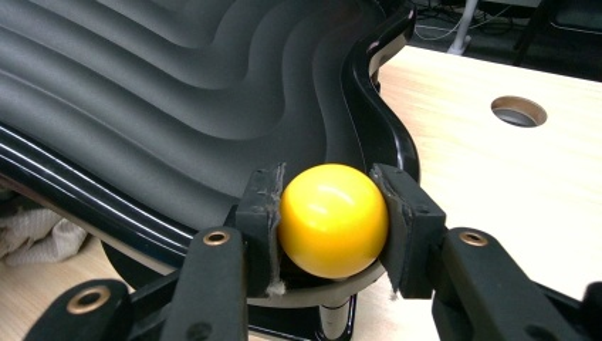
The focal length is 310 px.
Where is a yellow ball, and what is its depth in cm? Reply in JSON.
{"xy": [332, 228], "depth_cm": 7.8}
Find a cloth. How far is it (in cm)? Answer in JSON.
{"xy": [43, 237], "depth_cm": 24.5}
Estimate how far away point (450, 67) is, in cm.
36.7
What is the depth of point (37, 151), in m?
0.112
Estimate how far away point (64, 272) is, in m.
0.229
